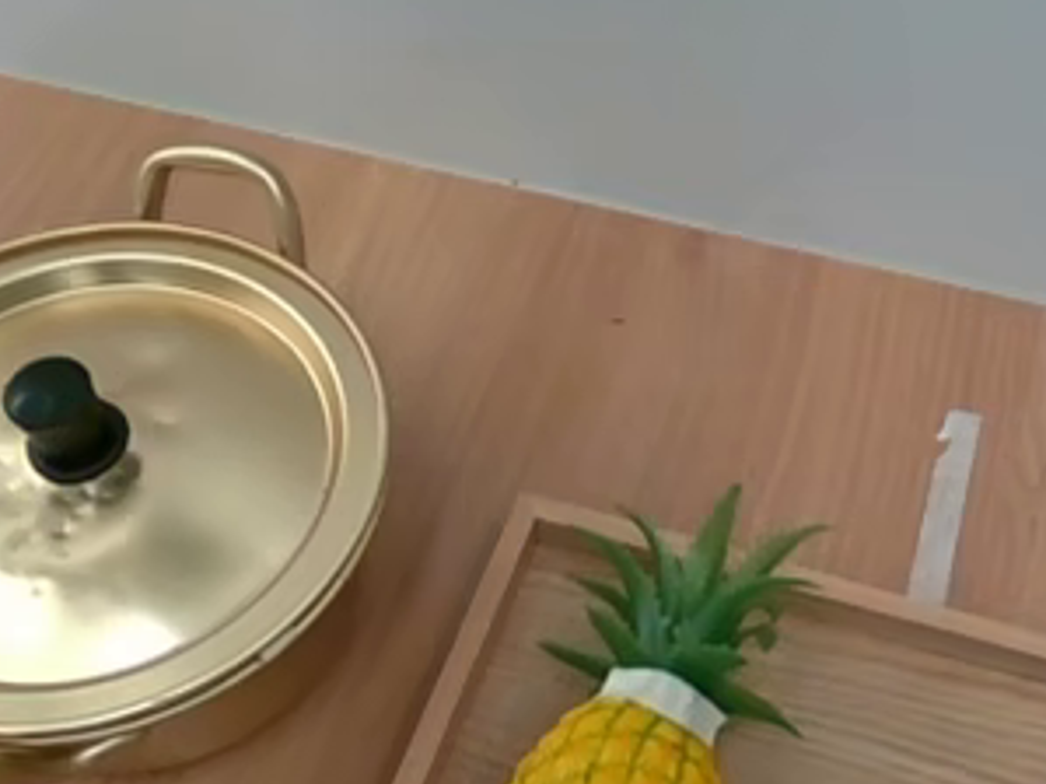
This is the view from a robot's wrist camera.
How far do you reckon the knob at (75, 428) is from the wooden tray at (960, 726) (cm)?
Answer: 26 cm
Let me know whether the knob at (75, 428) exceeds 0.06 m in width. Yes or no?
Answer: no
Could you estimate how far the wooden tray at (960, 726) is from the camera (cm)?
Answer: 40 cm
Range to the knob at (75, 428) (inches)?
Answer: 14 in
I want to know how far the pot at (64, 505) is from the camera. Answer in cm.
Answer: 36 cm
